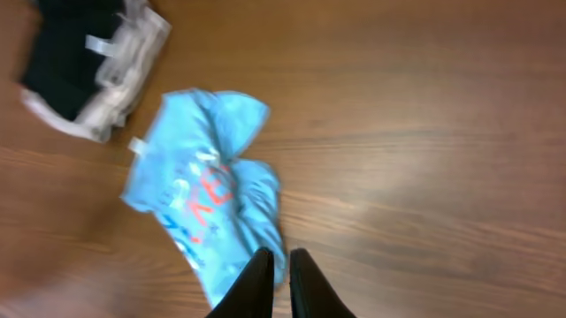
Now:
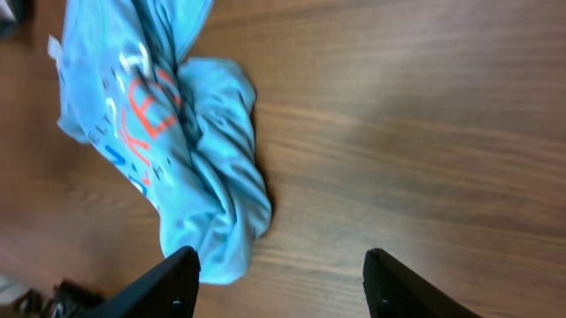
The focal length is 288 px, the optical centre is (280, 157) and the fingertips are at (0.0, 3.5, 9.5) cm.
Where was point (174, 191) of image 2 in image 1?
[226, 241]
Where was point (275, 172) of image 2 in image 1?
[288, 237]
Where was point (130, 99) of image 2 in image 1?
[202, 180]
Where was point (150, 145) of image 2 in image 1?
[213, 209]
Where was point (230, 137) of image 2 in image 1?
[263, 210]
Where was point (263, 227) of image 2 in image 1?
[280, 275]
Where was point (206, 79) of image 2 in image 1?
[249, 172]
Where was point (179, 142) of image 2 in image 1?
[233, 209]
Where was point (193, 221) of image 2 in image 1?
[234, 266]
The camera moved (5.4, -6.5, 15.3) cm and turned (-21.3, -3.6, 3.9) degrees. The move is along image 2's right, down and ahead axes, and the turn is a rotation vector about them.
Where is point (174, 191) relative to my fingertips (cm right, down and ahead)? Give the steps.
Same point in image 1: (226, 241)
Lens distortion: small
Without the rotation = (226, 241) rotated by (21.3, 3.6, -3.9) degrees = (248, 134)
Disparity in x = 248 - 174 = 74 px
Pixels from centre = 248 - 280 = -32 px
Depth = (focal length * move right - pixels from centre * move ahead) / disparity = (288 * 5.4 - (-32) * 15.3) / 74 = (1555.2 - (-489.6)) / 74 = 2044.8 / 74 = 27.6 cm
Right of the camera = (x - centre x) * depth / focal length = (174 - 280) * 27.6 / 288 = -10.2 cm
Down from the camera = (y - centre y) * depth / focal length = (191 - 157) * 27.6 / 288 = 3.3 cm
From the fingertips = (right, down, depth) - fingertips = (-10.2, 3.3, 27.6) - (0.0, 3.5, 9.5) = (-10.2, -0.2, 18.1) cm
Between the fingers? no
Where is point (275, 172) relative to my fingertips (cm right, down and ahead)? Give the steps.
Same point in image 1: (288, 237)
Lens distortion: small
Without the rotation = (288, 237) rotated by (21.3, 3.6, -3.9) degrees = (307, 127)
Disparity in y = 127 - 172 = -45 px
Pixels from centre = 127 - 157 = -30 px
Depth = (focal length * move down - pixels from centre * move ahead) / disparity = (288 * (-6.5) - (-30) * 15.3) / (-45) = (-1872 - (-459)) / (-45) = -1413 / (-45) = 31.4 cm
Right of the camera = (x - centre x) * depth / focal length = (275 - 280) * 31.4 / 288 = -0.5 cm
Down from the camera = (y - centre y) * depth / focal length = (172 - 157) * 31.4 / 288 = 1.6 cm
From the fingertips = (right, down, depth) - fingertips = (-0.5, 1.6, 31.4) - (0.0, 3.5, 9.5) = (-0.5, -1.9, 21.9) cm
Between the fingers? no
